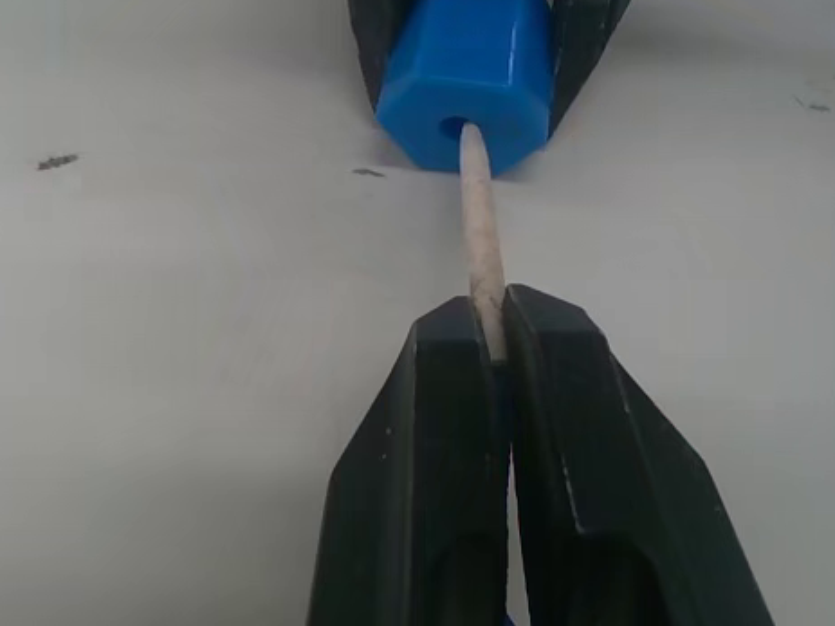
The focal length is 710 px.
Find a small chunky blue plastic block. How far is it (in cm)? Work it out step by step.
Position in the image: (469, 60)
Edges: (390, 56), (553, 74)
Size in pixels = √((553 − 390)² + (74 − 56)²) = 164 px
Physical size ≈ 3.0 cm
Distance = focal length × physical size / size in pixels = 710 × 3.0 / 164 = 13.0 cm
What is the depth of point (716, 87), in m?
0.160
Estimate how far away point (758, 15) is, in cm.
17.1
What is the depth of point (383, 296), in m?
0.132
